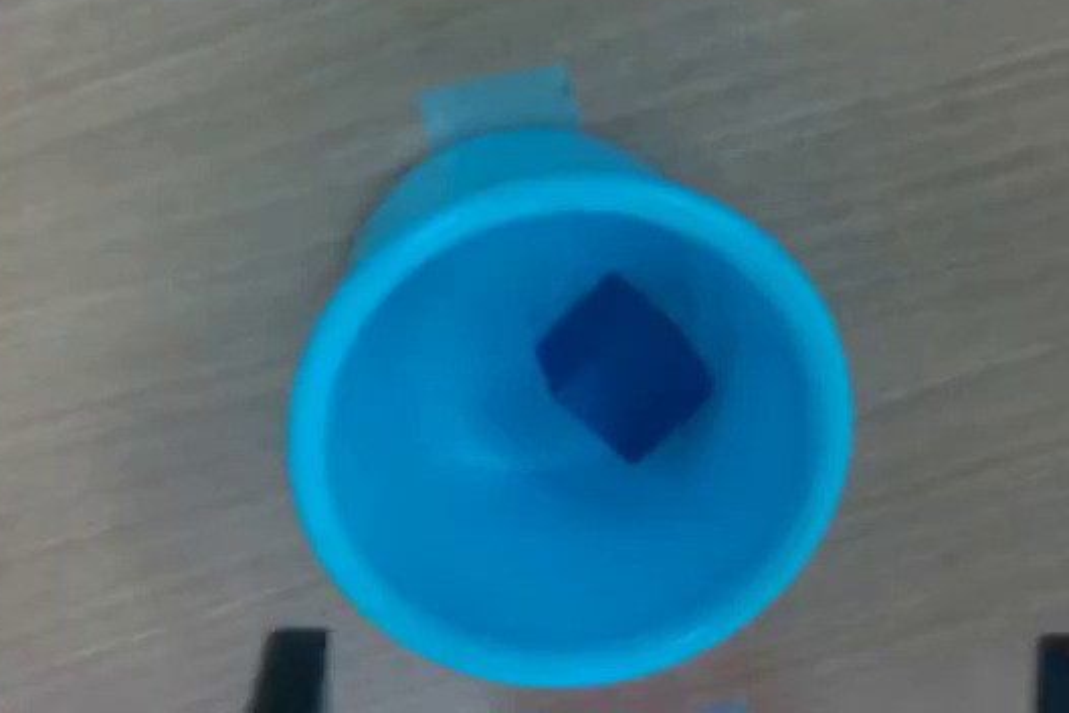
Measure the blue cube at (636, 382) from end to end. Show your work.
Physical size ≈ 3.6 cm
Edges: (566, 312), (679, 425)
Size in the image = √((679 - 566)² + (425 - 312)²) = 160 px
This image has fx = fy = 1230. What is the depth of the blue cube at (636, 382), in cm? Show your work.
Distance from the camera = focal length · physical size / size in the image = 1230 · 3.6 / 160 = 27.7 cm
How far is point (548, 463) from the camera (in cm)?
29.1
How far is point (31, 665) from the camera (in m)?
0.315
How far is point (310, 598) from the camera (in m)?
0.312
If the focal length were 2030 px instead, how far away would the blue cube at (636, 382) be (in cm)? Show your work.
Distance from the camera = focal length · physical size / size in the image = 2030 · 3.6 / 160 = 45.7 cm
